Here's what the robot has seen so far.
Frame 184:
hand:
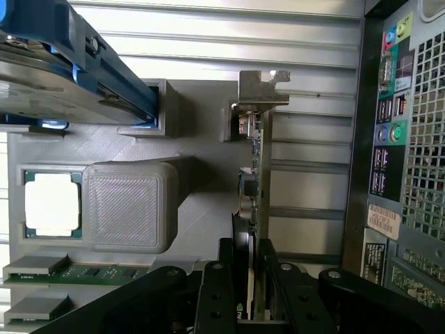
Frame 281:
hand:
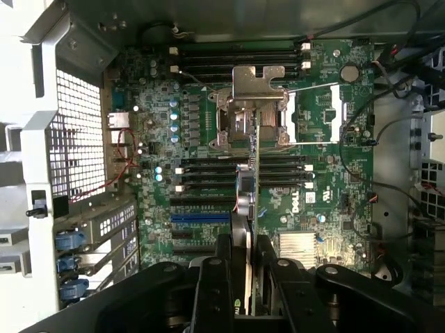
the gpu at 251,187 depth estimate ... 154 millimeters
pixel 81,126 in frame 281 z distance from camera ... 248 millimeters
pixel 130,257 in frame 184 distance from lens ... 229 millimeters
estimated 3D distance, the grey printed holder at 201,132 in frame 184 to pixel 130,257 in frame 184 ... 120 millimeters
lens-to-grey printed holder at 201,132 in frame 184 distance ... 223 millimeters
